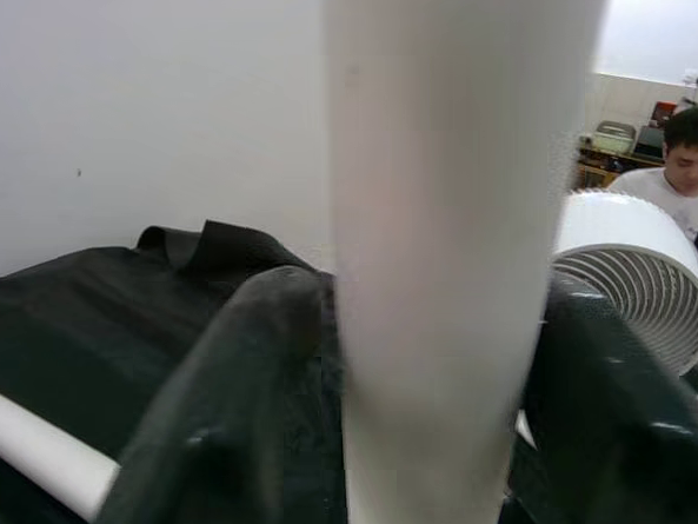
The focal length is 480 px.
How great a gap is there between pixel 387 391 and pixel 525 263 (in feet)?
0.09

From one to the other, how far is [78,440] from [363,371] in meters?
0.40

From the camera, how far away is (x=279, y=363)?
0.07 m

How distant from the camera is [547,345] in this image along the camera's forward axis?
7.0cm

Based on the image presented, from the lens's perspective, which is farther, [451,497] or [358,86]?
[451,497]

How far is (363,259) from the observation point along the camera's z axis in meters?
0.06

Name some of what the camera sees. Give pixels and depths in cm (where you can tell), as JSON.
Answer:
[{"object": "white fan", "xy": [630, 273]}, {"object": "leg", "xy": [453, 273], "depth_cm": 5.9}, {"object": "loose white tube", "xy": [31, 444], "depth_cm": 38.2}, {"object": "seated person", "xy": [689, 156]}]

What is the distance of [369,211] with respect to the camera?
6.0 centimetres

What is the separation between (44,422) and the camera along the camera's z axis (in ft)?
1.32

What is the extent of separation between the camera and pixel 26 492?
1.202 feet

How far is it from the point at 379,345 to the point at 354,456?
0.099 ft

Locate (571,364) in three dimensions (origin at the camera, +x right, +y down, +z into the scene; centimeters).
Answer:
(3.0, 1.4, 6.4)

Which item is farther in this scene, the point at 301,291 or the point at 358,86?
the point at 301,291

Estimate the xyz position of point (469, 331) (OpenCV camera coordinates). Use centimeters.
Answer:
(1.6, 0.9, 6.3)

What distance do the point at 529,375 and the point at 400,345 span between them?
0.02 m

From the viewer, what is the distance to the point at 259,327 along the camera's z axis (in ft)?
0.23

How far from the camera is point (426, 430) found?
0.238ft
